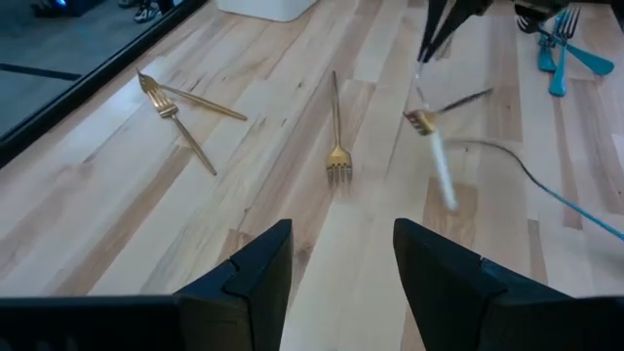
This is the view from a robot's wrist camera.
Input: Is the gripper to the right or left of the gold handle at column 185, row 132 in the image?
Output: right
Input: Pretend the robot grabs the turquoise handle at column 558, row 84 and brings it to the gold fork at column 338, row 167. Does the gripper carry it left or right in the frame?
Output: left
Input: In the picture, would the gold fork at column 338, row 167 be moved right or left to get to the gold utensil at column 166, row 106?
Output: left
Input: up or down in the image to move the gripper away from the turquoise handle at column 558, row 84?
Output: down
